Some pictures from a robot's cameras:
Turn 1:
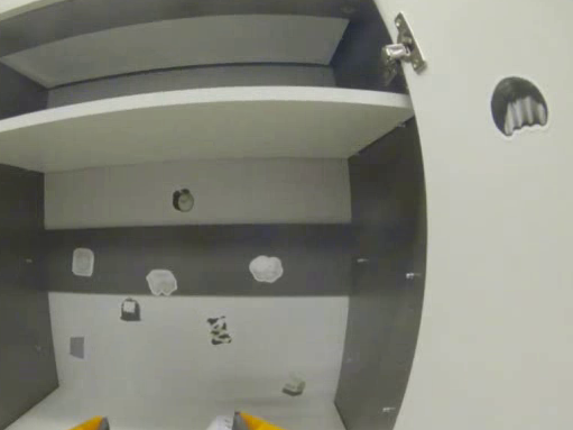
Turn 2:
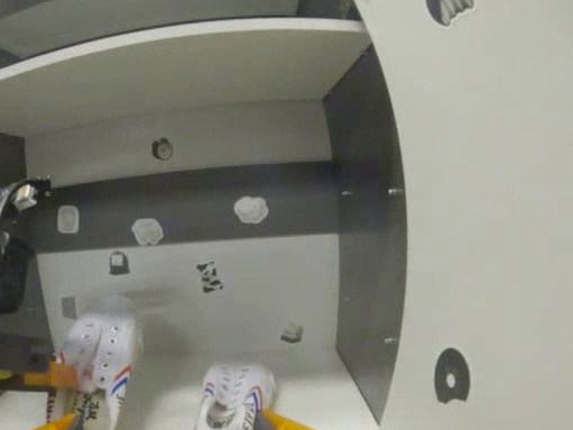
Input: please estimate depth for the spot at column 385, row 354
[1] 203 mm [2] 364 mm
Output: 2
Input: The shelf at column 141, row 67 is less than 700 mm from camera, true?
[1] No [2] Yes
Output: 2
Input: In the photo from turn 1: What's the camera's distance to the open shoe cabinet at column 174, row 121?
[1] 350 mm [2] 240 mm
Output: 1
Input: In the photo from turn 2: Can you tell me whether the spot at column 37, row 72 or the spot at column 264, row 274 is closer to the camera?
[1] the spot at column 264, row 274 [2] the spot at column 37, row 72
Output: 2
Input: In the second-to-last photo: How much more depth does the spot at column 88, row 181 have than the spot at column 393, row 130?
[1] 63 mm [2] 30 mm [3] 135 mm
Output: 3
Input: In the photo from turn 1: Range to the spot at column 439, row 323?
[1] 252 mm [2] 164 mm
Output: 1
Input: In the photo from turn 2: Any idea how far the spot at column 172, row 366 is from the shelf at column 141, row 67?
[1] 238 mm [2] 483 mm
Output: 2
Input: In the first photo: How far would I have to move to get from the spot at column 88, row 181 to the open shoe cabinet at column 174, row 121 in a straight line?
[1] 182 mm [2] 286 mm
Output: 2
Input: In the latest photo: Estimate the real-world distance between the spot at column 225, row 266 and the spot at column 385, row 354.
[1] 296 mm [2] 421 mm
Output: 1
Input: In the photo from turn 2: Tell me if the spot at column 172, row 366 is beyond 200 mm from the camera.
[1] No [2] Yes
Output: 2
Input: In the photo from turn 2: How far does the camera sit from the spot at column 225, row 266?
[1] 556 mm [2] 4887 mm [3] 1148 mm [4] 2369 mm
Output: 1
